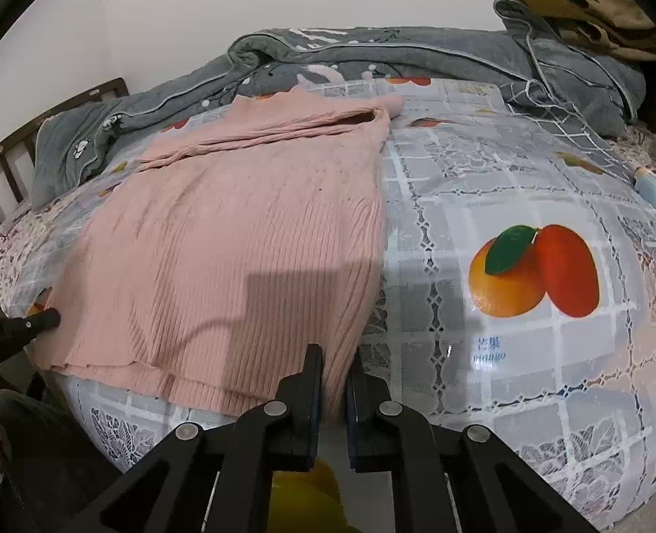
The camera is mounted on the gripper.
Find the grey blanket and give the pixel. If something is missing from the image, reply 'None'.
(x=373, y=54)
